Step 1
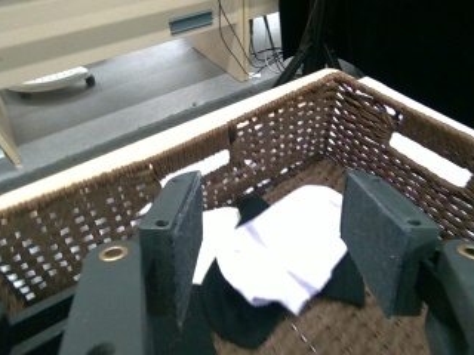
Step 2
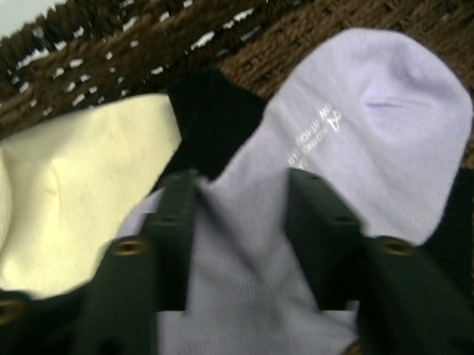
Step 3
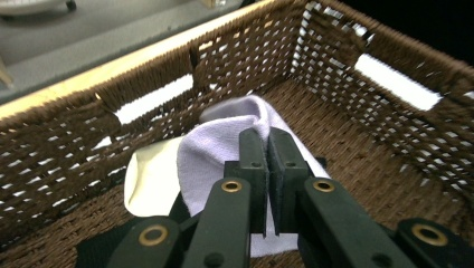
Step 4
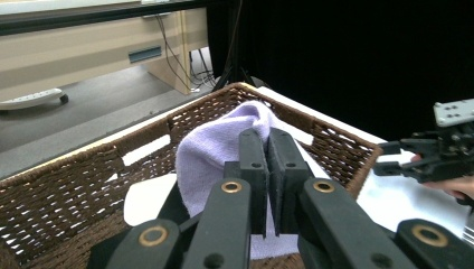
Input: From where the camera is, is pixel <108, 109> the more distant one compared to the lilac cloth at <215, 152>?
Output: Yes
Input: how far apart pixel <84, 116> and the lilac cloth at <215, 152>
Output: About 1791 mm
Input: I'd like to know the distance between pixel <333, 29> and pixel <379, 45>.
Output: About 231 mm
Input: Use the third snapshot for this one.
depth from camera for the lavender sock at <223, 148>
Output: About 129 mm
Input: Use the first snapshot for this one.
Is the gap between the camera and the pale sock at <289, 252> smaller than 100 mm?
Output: No
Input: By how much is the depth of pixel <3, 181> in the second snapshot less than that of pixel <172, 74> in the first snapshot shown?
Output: 1784 mm
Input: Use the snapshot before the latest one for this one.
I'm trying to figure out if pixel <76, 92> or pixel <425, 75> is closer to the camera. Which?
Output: Pixel <76, 92>
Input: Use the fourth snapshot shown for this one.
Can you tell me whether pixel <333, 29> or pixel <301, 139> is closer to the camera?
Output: Pixel <301, 139>
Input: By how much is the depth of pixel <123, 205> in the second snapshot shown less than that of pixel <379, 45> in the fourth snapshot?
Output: 916 mm
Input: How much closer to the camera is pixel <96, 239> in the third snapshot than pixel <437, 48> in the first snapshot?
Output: 924 mm
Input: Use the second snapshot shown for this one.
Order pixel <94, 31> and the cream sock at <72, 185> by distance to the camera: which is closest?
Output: Pixel <94, 31>
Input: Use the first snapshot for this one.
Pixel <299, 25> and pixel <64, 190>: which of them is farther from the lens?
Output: Pixel <299, 25>
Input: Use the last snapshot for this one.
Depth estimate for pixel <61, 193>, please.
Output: About 290 mm
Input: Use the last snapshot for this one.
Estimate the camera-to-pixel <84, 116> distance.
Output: About 1606 mm
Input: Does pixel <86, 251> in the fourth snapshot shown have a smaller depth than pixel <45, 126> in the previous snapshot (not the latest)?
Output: No
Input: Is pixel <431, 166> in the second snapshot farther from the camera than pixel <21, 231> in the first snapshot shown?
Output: No
